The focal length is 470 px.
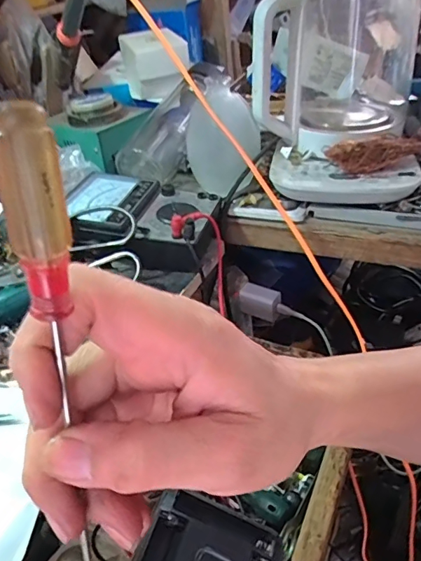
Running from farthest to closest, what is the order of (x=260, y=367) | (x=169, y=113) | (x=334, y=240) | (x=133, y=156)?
1. (x=169, y=113)
2. (x=133, y=156)
3. (x=334, y=240)
4. (x=260, y=367)

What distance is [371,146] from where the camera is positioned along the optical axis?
517 mm

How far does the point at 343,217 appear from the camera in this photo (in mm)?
516

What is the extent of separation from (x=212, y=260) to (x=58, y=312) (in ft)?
1.236

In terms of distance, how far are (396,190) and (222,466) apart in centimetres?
42.4

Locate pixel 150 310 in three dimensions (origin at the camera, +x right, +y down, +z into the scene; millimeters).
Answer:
(-20, 10, 155)

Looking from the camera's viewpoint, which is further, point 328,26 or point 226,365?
point 328,26

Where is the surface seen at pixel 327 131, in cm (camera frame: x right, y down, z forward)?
(13.8, -17.5, 55.8)

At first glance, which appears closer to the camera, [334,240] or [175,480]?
[175,480]

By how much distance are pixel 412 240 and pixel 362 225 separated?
0.053 m

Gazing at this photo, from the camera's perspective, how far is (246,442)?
0.530 ft

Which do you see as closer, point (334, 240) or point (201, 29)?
point (334, 240)

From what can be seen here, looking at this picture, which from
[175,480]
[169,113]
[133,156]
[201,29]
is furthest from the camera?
[201,29]

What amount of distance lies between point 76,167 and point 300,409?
0.491 m

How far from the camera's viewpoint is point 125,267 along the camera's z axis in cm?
50.0

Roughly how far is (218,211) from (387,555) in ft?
2.393

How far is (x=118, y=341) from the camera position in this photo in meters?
0.153

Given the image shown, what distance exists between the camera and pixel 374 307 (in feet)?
2.665

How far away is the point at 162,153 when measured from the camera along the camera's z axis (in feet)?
2.136

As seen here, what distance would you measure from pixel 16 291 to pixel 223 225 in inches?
9.52

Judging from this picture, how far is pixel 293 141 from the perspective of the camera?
577 millimetres

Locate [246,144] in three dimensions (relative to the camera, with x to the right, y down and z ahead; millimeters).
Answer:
(45, -168, 590)

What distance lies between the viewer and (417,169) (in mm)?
518
